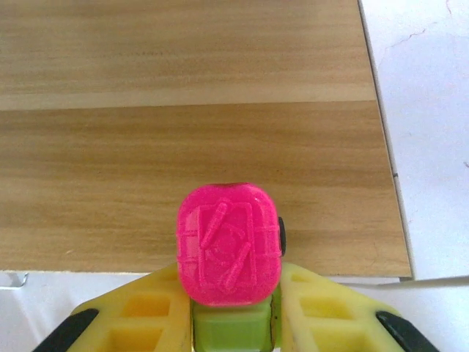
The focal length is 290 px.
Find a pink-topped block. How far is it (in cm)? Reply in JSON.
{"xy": [229, 230], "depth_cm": 6.7}
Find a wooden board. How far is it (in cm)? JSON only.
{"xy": [135, 104], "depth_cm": 14.5}
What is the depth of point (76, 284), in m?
0.272
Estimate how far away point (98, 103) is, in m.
0.147
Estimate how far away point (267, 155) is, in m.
0.128
